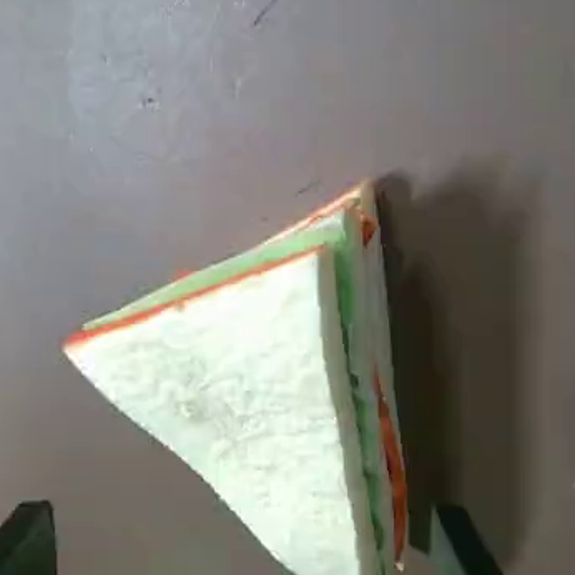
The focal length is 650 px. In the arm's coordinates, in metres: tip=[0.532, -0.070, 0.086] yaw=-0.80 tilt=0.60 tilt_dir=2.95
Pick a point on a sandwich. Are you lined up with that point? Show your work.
Sandwich: pixel (250, 402)
Spot straight below the gripper: (319, 425)
Error right in the picture ≈ -0.023 m
Error up in the picture ≈ 0.000 m
Picture right, in the arm's axes = (cos(yaw), sin(yaw)) = (cos(-0.80), sin(-0.80)) = (0.697, -0.717)
Picture up, in the arm's axes = (-sin(yaw), cos(yaw)) = (0.717, 0.697)
Move = error right × picture right + error up × picture up = -0.023 × (0.697, -0.717) + 0.000 × (0.717, 0.697) = (-0.016, 0.016) m
Goal = tip + move = (0.532, -0.070) + (-0.016, 0.016) = (0.516, -0.054) m
Distance to move = √((-0.016)² + 0.016²) = 0.023 m
Lined up (within 0.02 m)? 0.023 ≥ 0.02, so no
